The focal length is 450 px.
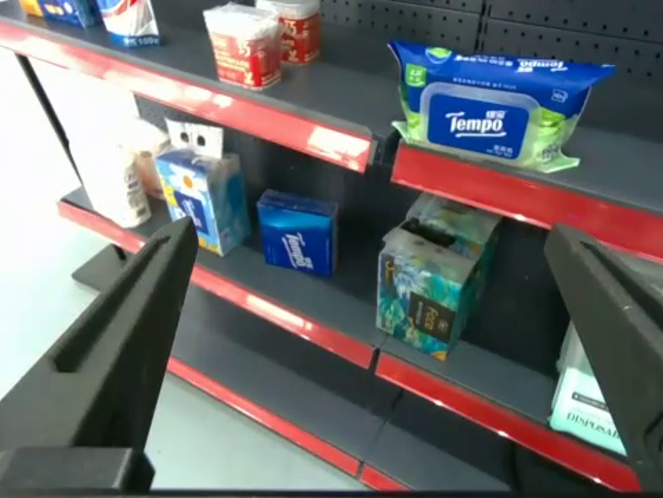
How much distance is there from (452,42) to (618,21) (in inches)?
8.58

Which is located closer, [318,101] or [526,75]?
[526,75]

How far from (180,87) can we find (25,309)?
151.1cm

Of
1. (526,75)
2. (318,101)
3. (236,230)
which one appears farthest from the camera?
(236,230)

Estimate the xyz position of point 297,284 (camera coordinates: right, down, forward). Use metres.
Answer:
(-0.069, 0.071, 0.905)

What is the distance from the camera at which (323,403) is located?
1117 millimetres

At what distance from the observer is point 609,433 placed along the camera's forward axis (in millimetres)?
614

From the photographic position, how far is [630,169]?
1.480 ft

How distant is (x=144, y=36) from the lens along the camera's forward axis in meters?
0.72

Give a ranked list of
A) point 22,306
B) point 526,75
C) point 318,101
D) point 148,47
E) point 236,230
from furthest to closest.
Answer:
point 22,306, point 236,230, point 148,47, point 318,101, point 526,75

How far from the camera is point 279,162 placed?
3.475 ft

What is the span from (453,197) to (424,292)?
222 millimetres

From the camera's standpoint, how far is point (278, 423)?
44.00 inches

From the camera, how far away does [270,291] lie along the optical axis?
0.90 meters

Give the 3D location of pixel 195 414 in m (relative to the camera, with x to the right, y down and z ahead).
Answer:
(-0.392, 0.474, 1.297)

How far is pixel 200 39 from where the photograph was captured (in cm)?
74.8

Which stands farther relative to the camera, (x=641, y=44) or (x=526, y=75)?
(x=641, y=44)

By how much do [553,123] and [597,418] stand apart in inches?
17.59

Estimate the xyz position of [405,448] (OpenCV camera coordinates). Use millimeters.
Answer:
(168, 458, 1027)

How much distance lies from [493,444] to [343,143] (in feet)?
2.73

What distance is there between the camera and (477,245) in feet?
2.19

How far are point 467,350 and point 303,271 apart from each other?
1.168 feet

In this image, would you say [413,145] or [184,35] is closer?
[413,145]
